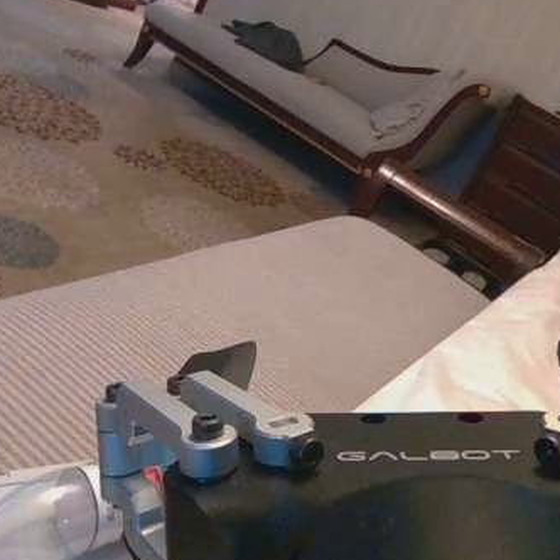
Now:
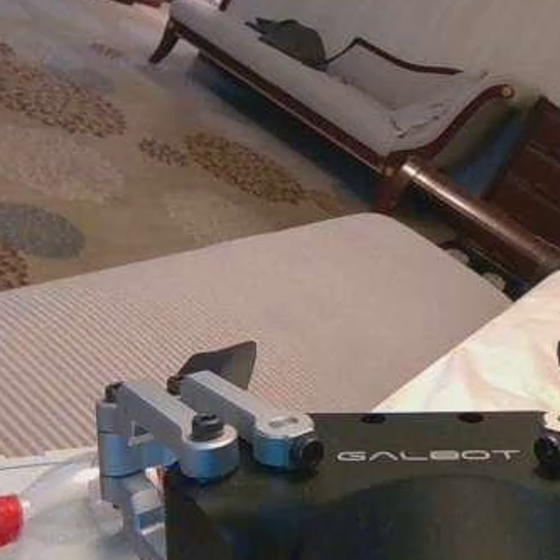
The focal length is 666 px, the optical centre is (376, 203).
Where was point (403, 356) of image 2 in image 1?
[380, 360]
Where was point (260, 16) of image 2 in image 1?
[236, 18]
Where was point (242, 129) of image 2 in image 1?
[219, 132]
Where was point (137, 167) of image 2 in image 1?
[113, 174]
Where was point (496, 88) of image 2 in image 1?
[473, 87]
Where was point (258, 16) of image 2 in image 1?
[234, 18]
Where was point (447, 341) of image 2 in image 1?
[424, 344]
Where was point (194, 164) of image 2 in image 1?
[172, 169]
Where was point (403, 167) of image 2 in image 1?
[381, 169]
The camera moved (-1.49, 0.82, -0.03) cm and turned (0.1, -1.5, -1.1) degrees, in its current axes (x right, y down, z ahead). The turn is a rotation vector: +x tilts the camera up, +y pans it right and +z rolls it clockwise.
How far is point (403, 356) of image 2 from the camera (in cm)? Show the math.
In image 1: (380, 360)
Lens distortion: small
With the camera's turn undone = (380, 360) rotated by (-0.1, 1.5, 1.1) degrees = (394, 362)
Parallax in x = 394 - 403 = -9 px, too small to triangulate
Depth by eye ≈ 105.5 cm
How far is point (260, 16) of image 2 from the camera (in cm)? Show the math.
In image 1: (236, 18)
Lens distortion: small
With the camera's turn undone = (236, 18) rotated by (-0.1, 1.5, 1.1) degrees = (258, 18)
Parallax in x = 258 - 260 = -2 px, too small to triangulate
Depth by eye ≈ 398.9 cm
